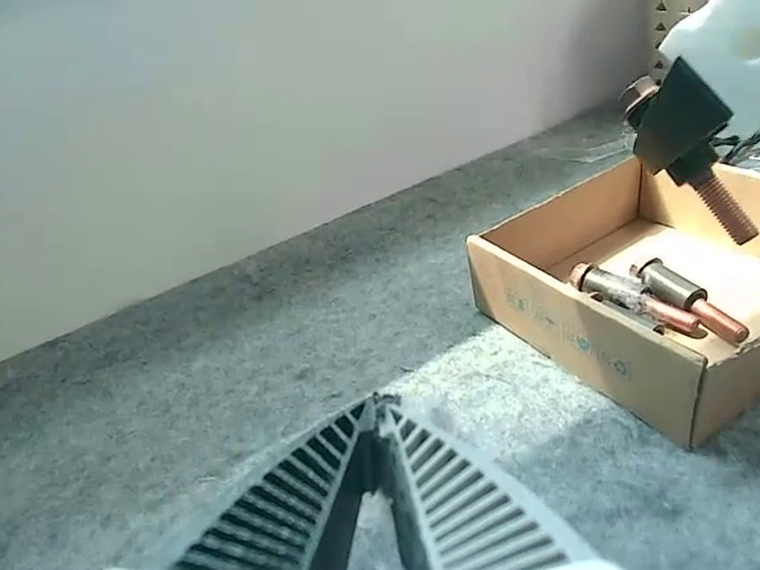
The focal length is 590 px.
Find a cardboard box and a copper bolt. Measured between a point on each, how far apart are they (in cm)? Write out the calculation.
Cardboard box: pixel (685, 384), depth ≈ 24.2 cm
Copper bolt: pixel (740, 228), depth ≈ 23.0 cm
Difference across the image ≈ 6.3 cm
Depth difference = 24.2 - 23.0 = 1.2 cm
Total distance = sqrt(difference across the image^2 + depth difference^2) = sqrt(6.3^2 + 1.2^2) = 6.4 cm
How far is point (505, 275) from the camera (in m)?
0.321
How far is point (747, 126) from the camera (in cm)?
17.0
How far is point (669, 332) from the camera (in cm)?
31.9
